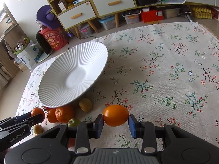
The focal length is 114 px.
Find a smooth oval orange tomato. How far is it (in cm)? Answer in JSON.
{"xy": [116, 115], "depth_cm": 13.5}
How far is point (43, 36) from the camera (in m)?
1.055
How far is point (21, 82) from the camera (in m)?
1.209
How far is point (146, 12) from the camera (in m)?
0.887
